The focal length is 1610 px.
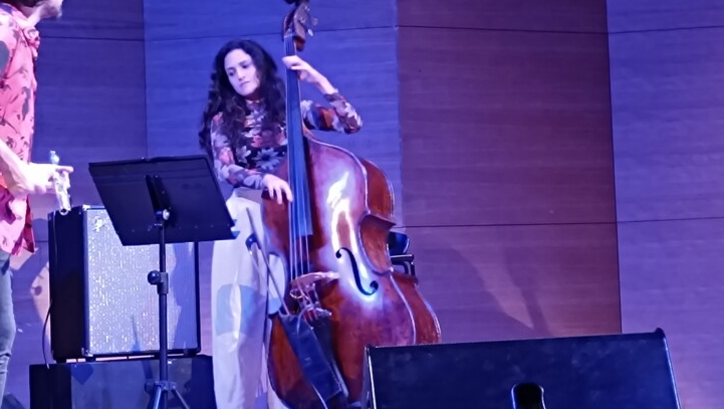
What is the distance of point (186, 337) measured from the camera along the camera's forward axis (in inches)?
247

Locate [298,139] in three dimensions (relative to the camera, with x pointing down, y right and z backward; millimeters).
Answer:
(-225, -216, -5576)

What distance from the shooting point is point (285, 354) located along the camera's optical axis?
5.50 meters

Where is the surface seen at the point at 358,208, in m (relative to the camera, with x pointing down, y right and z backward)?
(0.01, -0.01, -5.49)

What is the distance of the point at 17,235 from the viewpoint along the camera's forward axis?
436 centimetres

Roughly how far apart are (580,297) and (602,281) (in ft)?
0.43

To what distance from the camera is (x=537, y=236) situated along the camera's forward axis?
7.18m

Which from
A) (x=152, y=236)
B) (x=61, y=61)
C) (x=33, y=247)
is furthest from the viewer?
(x=61, y=61)

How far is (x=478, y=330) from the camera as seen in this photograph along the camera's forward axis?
23.1ft

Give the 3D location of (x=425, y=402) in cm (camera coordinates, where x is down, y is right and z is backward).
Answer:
(42, 13, -342)

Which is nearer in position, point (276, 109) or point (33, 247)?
point (33, 247)

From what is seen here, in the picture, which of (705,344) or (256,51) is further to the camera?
(705,344)

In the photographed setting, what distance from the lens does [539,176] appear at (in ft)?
23.7

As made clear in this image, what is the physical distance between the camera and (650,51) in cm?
733

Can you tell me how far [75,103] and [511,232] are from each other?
1.97 meters

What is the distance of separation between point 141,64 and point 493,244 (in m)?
1.75

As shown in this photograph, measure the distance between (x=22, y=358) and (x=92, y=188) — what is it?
0.76 meters

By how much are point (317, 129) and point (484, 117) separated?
51.2 inches

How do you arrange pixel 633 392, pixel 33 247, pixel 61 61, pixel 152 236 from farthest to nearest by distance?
1. pixel 61 61
2. pixel 152 236
3. pixel 33 247
4. pixel 633 392

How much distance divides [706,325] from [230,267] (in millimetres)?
2377

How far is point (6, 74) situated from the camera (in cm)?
432

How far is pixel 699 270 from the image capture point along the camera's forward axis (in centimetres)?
721

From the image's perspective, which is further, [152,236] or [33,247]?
[152,236]
